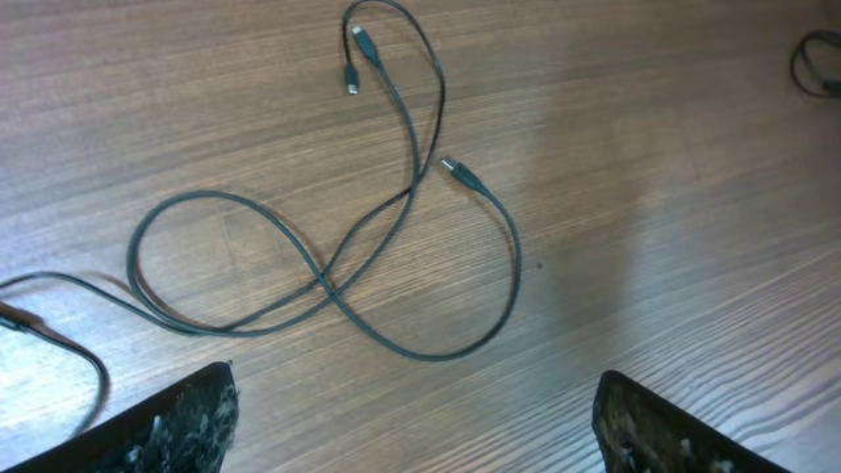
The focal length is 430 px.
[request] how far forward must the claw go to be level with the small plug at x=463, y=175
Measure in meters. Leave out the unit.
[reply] 0.29
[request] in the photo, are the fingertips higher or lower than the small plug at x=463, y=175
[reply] lower
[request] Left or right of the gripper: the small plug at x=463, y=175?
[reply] right
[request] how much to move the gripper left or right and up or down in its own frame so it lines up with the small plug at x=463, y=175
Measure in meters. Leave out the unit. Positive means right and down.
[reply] (0.04, 0.04)
